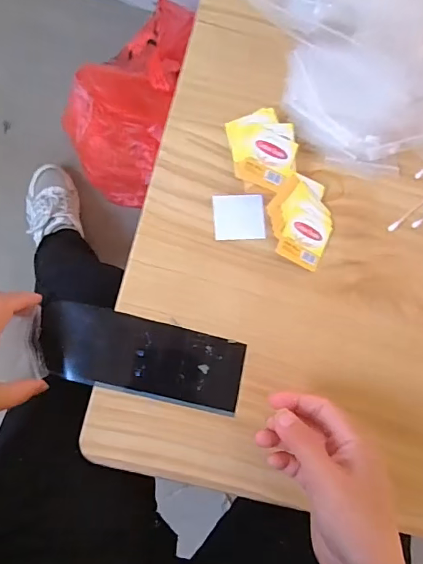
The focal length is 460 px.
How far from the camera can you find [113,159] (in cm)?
84.9

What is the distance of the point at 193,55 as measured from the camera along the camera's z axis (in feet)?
1.393

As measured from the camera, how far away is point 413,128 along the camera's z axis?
42.1 cm

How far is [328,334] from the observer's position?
0.392m

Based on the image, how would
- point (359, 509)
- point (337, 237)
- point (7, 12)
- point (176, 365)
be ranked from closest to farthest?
point (359, 509)
point (176, 365)
point (337, 237)
point (7, 12)

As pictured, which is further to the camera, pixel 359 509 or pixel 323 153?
pixel 323 153

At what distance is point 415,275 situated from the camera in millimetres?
410

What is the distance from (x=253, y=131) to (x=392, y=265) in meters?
0.166

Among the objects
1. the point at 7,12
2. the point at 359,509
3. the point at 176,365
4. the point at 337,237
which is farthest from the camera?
the point at 7,12

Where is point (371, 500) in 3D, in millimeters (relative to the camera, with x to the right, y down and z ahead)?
(95, 130, 268)

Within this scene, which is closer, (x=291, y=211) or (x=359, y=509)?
(x=359, y=509)

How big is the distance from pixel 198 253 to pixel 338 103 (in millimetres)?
179

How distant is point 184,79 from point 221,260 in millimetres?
167

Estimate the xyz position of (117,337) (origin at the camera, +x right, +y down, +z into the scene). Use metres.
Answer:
(-0.076, 0.045, 0.365)

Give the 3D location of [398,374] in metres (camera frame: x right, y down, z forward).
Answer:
(0.156, 0.078, 0.387)

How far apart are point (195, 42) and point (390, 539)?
41.5cm

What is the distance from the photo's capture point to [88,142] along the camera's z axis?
32.96 inches

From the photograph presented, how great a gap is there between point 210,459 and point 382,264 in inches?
8.70

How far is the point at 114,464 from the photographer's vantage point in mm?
348

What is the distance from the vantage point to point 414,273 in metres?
0.411

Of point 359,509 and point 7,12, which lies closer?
point 359,509

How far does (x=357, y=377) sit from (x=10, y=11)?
962 mm

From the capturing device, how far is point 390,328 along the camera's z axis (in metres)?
0.394
